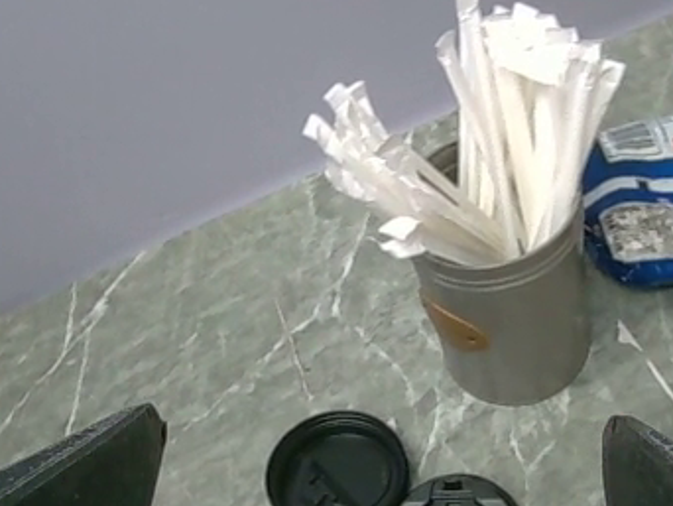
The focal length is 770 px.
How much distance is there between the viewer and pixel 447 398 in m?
0.534

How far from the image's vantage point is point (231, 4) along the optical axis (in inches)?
23.31

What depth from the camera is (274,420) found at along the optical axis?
22.19 inches

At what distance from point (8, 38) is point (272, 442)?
329 millimetres

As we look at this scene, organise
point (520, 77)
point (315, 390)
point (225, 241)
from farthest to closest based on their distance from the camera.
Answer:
point (225, 241), point (315, 390), point (520, 77)

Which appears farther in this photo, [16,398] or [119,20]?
[16,398]

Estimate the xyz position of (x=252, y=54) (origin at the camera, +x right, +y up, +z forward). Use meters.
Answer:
(-0.064, 0.153, 0.626)

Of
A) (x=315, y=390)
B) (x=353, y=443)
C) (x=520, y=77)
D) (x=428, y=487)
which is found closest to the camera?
(x=520, y=77)

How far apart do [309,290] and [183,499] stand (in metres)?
0.190

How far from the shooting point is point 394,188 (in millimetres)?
374

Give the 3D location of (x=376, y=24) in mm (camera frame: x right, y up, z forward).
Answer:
(34, 183, 644)

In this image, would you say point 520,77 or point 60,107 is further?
point 60,107

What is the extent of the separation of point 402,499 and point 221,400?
6.86 inches

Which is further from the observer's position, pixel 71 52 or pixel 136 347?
pixel 136 347

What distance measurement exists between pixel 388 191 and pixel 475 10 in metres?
0.111

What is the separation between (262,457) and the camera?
1.795 ft

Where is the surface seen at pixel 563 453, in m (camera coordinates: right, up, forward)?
(0.148, -0.131, 0.483)

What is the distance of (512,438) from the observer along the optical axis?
501 millimetres

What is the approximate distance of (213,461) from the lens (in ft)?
1.827

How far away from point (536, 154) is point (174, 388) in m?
0.339

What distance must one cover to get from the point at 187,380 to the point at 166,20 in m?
0.267

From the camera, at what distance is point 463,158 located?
46.8cm

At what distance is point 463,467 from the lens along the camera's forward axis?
1.634 ft
